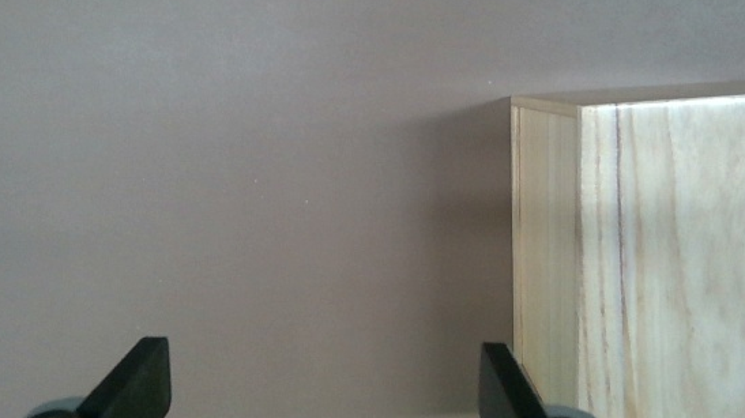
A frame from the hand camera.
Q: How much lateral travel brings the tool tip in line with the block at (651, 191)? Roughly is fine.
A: 0.24 m right
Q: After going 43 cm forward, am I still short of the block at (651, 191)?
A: no
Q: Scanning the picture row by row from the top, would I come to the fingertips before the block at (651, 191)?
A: no
